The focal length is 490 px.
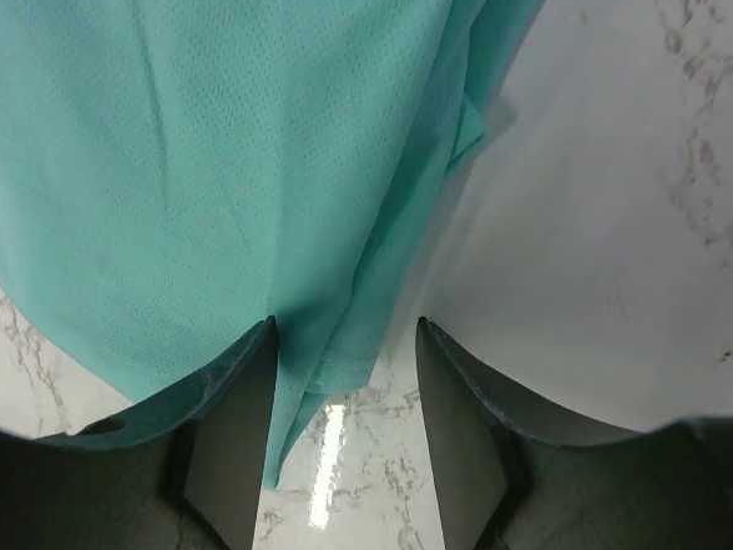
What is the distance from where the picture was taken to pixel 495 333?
14.4 cm

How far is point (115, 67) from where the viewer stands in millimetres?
138

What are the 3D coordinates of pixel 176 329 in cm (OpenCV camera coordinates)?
(-6.7, 1.9, 17.0)

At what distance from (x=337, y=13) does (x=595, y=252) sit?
86 mm

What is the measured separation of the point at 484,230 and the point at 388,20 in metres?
0.059

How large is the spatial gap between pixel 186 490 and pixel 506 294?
0.099m

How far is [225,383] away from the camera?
0.097 meters

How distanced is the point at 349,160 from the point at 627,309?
0.081 metres

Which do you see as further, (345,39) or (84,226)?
(84,226)

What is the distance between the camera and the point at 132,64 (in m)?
0.136

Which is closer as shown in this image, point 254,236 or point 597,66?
point 597,66

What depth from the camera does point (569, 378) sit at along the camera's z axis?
0.458ft

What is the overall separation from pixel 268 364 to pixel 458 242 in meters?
0.063

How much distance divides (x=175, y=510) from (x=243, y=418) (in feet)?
0.127

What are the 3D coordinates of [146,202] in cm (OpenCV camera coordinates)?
(-7.1, -2.3, 15.4)

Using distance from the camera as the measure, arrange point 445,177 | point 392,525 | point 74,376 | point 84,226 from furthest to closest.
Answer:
1. point 74,376
2. point 392,525
3. point 84,226
4. point 445,177

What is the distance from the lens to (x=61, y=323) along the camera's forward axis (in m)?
0.183

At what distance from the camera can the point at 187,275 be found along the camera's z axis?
160 mm

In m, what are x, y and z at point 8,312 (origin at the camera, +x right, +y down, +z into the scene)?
(-0.197, 0.021, 0.259)

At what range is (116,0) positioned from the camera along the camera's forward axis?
0.131m

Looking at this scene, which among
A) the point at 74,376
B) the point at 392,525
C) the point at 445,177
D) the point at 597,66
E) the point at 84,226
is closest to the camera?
the point at 597,66

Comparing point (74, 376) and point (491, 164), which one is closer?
point (491, 164)

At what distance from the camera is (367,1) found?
0.109 meters
